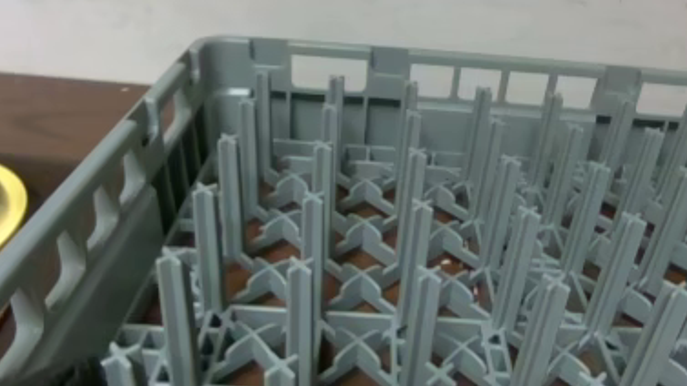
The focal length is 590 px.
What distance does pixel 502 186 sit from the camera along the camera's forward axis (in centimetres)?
35.4

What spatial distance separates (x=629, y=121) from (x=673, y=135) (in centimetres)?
5.1

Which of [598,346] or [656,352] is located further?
[598,346]

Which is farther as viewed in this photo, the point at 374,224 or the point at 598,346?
the point at 374,224

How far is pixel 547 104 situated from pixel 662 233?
0.136 meters

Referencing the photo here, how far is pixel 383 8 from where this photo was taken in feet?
1.825

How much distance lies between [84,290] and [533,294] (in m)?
0.239

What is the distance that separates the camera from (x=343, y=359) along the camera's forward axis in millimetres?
295

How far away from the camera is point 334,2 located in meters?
0.558

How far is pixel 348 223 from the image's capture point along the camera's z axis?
40.4cm

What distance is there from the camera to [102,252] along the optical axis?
29.3cm

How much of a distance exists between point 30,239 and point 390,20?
16.05 inches

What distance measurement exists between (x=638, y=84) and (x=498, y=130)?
11.6 cm

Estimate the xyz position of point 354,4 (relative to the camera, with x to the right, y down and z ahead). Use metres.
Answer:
(0.012, -0.178, 0.557)

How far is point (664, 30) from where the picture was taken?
0.537 meters

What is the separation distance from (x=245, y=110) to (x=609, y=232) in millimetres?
271

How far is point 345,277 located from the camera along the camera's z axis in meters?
0.362

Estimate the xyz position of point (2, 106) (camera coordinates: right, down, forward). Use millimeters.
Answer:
(-313, -80, 567)

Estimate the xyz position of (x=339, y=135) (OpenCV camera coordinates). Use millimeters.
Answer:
(-1, -44, 450)

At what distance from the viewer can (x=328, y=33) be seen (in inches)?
22.61

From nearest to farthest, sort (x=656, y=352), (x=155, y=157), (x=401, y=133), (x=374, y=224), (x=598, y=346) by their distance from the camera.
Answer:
(x=656, y=352), (x=598, y=346), (x=155, y=157), (x=374, y=224), (x=401, y=133)

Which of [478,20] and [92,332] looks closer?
[92,332]

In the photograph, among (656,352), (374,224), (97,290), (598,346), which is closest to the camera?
(656,352)
